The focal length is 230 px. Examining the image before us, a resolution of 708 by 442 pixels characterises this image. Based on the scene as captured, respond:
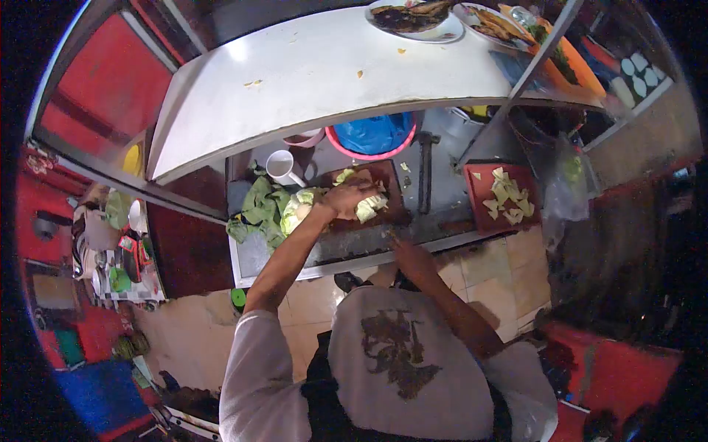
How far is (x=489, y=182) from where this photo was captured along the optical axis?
60.5cm

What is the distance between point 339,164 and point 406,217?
0.324 metres

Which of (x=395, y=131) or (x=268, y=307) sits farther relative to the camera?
(x=395, y=131)

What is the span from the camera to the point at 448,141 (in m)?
0.668

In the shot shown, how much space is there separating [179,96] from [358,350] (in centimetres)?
64.5

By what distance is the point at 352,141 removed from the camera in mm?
564

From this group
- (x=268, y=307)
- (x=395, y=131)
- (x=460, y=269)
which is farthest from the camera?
(x=460, y=269)

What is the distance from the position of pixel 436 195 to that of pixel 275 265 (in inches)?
17.94

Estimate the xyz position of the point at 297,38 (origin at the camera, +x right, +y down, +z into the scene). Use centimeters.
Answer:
(-13.8, -36.7, 35.5)

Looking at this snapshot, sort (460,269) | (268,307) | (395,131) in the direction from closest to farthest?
(268,307) → (395,131) → (460,269)

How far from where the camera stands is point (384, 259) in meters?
0.616

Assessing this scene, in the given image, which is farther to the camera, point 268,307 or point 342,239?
point 342,239

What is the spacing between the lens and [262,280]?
0.364m

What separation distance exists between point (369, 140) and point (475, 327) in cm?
50.8

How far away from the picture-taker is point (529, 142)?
56.4cm

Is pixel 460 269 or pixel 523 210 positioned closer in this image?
pixel 523 210

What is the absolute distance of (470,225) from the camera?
0.600 meters

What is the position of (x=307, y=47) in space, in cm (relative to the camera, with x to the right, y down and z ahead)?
(-11.0, -32.7, 34.8)

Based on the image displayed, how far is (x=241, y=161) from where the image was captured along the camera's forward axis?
2.173 ft

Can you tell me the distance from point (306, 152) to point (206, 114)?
35.2 centimetres

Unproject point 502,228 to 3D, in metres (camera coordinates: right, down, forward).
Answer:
(0.420, 0.044, 0.599)

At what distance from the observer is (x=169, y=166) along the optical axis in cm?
31.8

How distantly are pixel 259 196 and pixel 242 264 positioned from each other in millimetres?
225
